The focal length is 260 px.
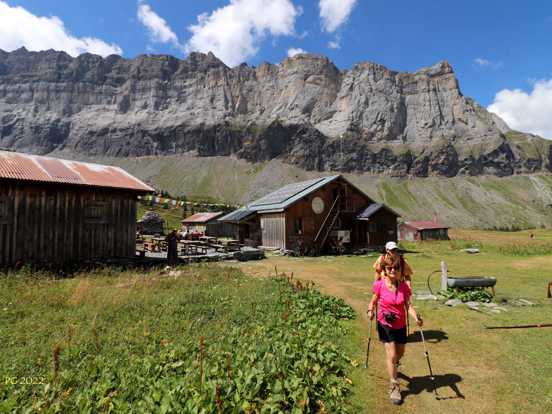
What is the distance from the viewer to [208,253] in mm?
19935

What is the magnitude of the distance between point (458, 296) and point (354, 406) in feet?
25.9

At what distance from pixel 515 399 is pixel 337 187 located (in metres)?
23.6

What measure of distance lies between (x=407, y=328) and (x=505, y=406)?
2406 mm

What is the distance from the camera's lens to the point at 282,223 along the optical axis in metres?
23.5

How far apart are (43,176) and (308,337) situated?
14683 millimetres

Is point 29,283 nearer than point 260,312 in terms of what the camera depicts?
No

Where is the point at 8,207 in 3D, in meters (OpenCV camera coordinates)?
(-12.37, 0.03, 12.32)

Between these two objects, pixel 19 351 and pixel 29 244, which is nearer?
pixel 19 351

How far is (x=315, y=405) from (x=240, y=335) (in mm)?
2363

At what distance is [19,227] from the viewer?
1256cm

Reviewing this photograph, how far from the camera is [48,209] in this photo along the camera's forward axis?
43.5 feet

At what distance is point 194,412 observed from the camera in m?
3.37

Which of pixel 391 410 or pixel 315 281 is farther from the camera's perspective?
pixel 315 281

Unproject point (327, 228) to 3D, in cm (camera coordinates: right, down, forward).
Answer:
(505, 218, 2566)

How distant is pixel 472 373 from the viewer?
5.01 m

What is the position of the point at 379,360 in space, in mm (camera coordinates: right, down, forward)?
(2217, 3266, 5555)

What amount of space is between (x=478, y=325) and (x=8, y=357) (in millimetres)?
10806

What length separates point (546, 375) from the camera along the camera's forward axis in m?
4.80

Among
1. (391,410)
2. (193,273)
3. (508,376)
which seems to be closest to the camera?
(391,410)

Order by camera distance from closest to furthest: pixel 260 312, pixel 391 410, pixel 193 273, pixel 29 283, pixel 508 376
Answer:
pixel 391 410, pixel 508 376, pixel 260 312, pixel 29 283, pixel 193 273

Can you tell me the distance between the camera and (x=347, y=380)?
15.3 feet

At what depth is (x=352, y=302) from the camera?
9494 millimetres
